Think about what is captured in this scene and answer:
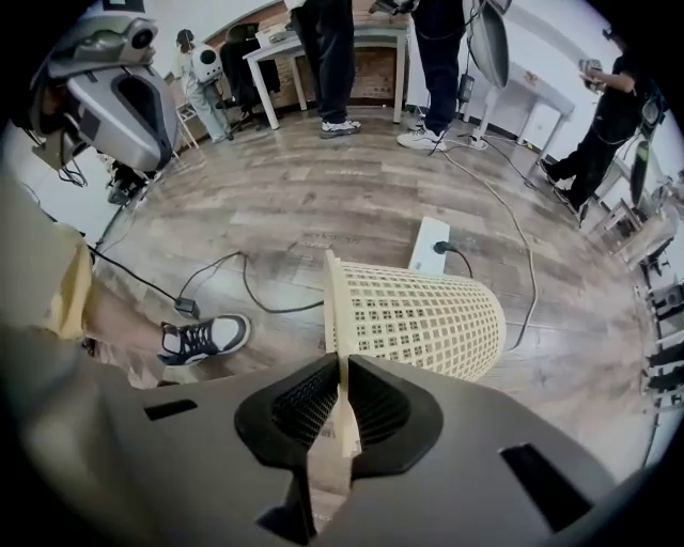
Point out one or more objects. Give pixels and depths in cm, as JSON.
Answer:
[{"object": "white power strip", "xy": [431, 244], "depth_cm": 41.8}]

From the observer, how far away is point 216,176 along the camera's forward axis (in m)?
0.858

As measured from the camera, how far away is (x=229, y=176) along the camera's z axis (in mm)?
814

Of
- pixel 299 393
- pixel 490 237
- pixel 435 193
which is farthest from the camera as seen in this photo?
pixel 435 193

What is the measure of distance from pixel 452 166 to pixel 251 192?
102.9 centimetres

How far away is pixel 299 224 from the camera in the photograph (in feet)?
1.768

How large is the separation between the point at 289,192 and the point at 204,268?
466mm

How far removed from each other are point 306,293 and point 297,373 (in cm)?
35.8

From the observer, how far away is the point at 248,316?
0.412 m

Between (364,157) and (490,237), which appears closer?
(490,237)

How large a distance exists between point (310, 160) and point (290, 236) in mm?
530

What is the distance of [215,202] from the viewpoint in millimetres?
698

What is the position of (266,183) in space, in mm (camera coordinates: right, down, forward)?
(-390, -455, 695)

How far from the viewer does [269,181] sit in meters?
0.701

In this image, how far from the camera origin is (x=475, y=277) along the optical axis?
1.287ft

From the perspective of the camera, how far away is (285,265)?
47.1 cm

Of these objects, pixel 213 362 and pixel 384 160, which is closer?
pixel 213 362

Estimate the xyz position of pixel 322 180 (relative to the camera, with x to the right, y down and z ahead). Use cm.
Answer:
(-9.9, -41.7, 64.8)
